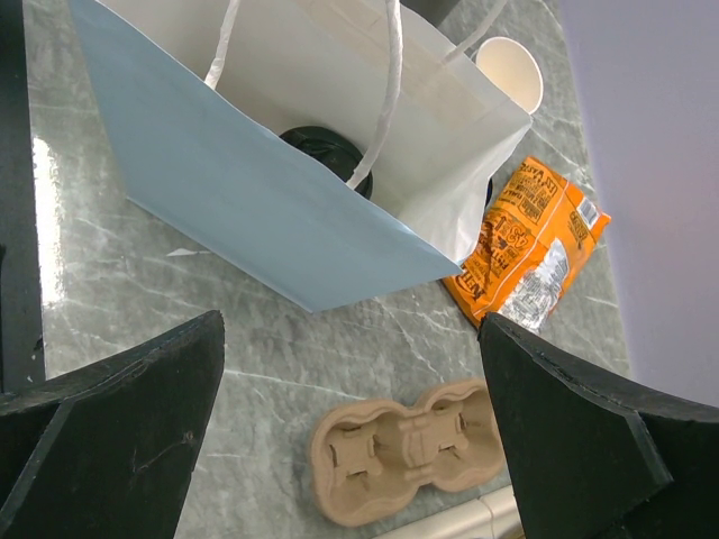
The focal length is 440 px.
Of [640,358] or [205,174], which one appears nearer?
[205,174]

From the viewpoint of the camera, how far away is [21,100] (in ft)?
1.288

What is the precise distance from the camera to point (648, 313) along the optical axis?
0.626 meters

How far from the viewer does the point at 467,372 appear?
53.2 centimetres

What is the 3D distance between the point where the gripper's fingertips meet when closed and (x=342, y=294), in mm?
206

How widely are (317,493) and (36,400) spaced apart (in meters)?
0.352

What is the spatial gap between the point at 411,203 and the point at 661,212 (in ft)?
1.378

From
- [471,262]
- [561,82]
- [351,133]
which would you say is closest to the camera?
[351,133]

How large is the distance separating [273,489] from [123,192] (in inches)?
12.48

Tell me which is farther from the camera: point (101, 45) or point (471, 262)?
point (471, 262)

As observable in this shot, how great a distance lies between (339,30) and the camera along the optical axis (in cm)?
27.1

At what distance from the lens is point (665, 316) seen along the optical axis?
0.604m

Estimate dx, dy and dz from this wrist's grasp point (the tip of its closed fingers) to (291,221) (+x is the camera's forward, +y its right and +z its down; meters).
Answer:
(0.122, -0.042, -0.046)

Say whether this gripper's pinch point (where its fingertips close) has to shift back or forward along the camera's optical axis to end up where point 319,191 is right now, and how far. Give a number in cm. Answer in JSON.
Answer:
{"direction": "forward", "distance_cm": 7.1}

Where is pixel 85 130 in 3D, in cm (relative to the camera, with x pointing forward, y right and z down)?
(40.7, -26.3, -12.7)

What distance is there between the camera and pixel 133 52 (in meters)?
0.188

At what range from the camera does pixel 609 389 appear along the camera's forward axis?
0.082 metres

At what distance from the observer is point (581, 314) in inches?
24.43

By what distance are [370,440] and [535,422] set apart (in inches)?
14.81

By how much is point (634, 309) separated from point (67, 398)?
0.722 m

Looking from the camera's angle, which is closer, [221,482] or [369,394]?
[221,482]

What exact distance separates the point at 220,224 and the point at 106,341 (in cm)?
15.9

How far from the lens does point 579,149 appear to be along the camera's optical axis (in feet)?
2.198

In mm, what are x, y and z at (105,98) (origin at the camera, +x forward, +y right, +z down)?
(239, -144, -92)

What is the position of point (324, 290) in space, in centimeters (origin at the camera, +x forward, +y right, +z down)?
(37.1, -3.7, 1.9)

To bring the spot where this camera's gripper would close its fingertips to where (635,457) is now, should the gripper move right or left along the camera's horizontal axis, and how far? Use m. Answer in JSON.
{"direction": "right", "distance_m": 0.044}

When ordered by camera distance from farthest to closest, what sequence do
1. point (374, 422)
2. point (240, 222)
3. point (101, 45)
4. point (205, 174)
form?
1. point (374, 422)
2. point (240, 222)
3. point (205, 174)
4. point (101, 45)
